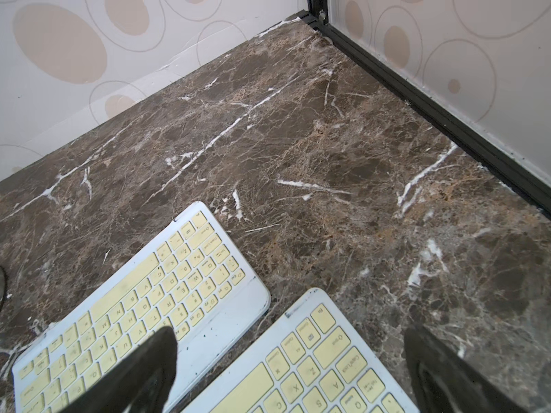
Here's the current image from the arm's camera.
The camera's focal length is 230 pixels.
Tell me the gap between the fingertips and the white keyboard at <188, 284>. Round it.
7in
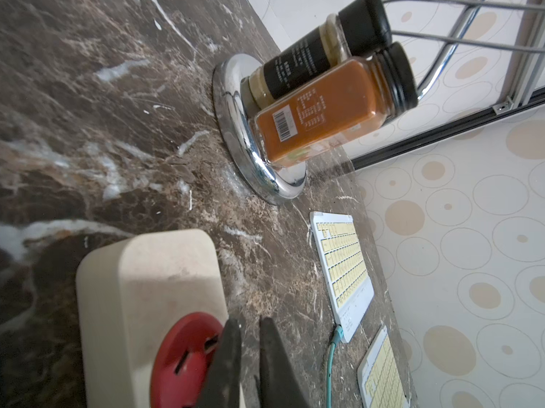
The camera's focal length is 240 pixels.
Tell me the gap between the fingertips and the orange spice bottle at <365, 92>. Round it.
6in
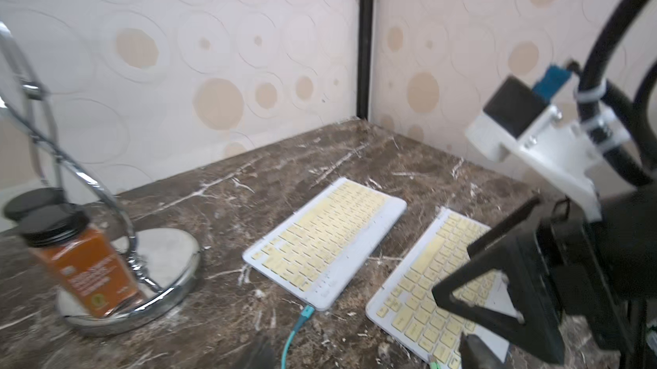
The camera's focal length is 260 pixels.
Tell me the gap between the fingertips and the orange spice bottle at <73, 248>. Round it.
12in
